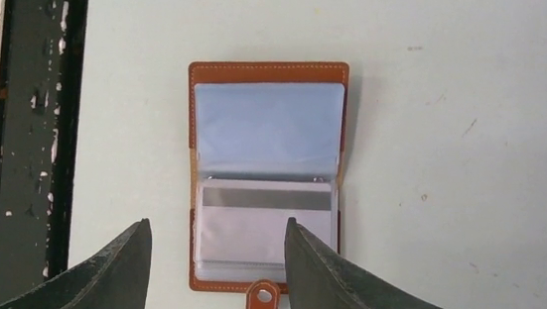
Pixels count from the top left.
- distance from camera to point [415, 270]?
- 30.3 centimetres
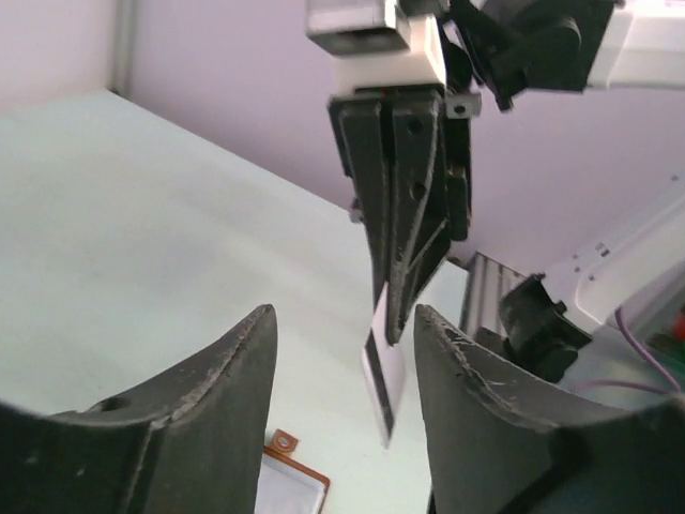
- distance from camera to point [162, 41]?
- 79.5 centimetres
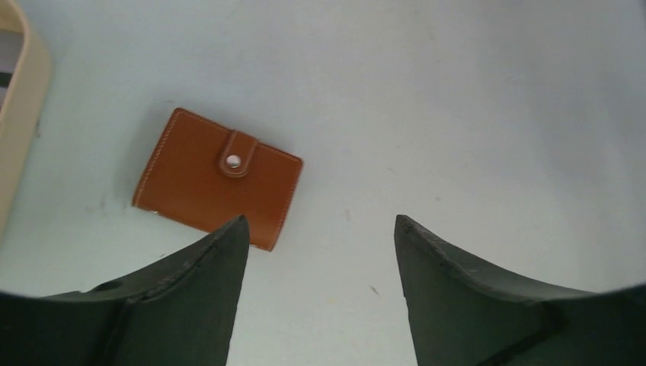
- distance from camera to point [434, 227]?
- 33.4 centimetres
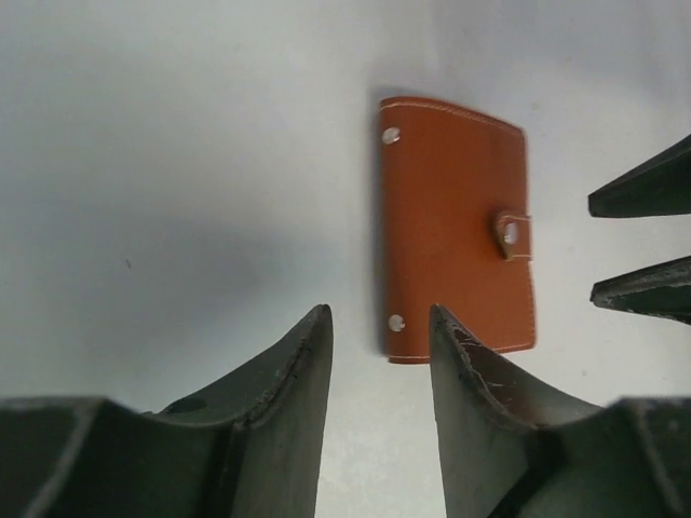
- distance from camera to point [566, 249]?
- 26.8 centimetres
